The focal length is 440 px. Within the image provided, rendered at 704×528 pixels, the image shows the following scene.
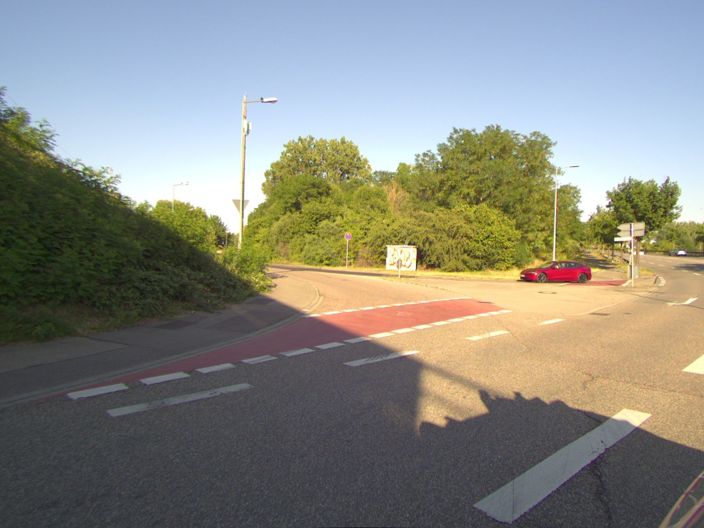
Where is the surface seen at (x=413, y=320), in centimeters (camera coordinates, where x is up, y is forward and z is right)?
(-126, 1012, 143)

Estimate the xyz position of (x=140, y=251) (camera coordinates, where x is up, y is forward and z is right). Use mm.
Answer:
(322, 11517, -5508)

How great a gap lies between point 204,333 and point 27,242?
3.20 m

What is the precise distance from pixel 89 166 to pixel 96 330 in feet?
22.9

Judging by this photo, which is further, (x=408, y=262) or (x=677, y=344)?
(x=408, y=262)

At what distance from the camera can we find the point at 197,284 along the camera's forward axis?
1106 centimetres

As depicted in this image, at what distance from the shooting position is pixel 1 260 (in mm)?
7052

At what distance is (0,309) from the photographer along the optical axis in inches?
279

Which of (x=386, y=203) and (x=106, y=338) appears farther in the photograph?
(x=386, y=203)

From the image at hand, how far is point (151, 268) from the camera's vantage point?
11.2 meters

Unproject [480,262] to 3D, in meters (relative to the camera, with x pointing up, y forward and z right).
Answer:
(0.11, 36.53, 10.81)

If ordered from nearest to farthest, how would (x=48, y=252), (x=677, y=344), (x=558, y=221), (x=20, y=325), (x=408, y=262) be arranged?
(x=20, y=325) < (x=677, y=344) < (x=48, y=252) < (x=408, y=262) < (x=558, y=221)

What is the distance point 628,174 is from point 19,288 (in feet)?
145

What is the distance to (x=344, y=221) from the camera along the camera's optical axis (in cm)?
4340

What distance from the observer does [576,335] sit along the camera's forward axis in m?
8.63

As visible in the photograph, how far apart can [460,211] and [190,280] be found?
29.1 m

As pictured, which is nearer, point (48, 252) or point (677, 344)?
point (677, 344)

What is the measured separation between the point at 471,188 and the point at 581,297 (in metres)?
29.6

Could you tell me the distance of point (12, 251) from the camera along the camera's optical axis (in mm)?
7416

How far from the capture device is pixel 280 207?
176 feet

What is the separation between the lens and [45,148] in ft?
45.8

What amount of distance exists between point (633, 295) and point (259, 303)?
14.6m

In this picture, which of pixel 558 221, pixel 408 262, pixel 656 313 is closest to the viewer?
pixel 656 313
